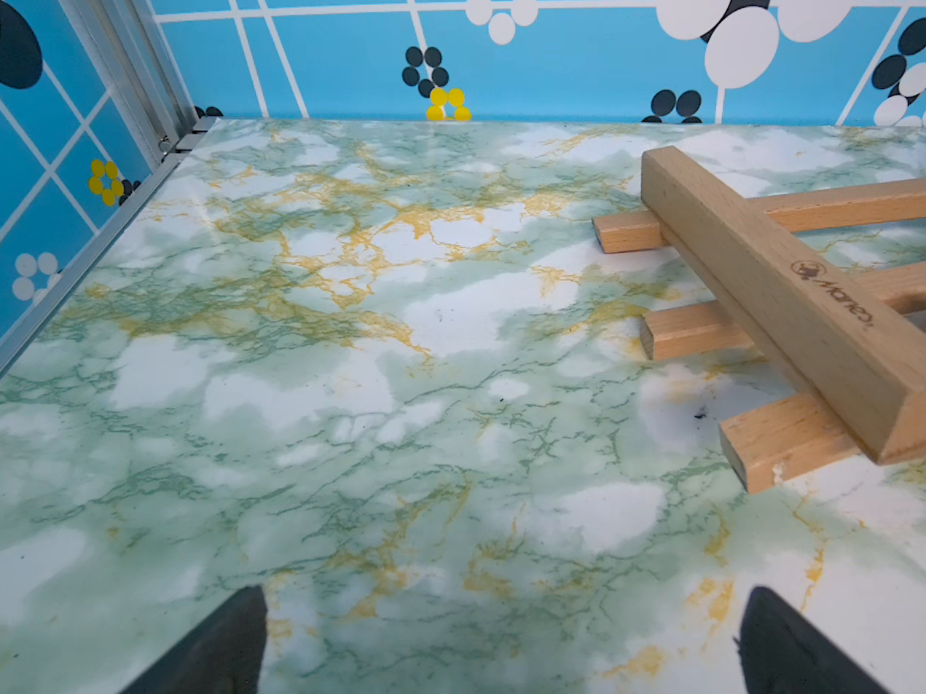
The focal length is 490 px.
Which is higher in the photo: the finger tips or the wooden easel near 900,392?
The wooden easel near 900,392.
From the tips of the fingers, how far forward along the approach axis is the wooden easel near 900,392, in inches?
Roughly 1.7 in.
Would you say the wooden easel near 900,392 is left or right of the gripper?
Right.
